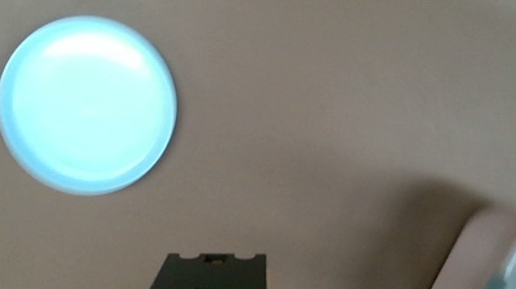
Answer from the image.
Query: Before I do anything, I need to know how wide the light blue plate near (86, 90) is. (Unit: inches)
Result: roughly 7.4 inches
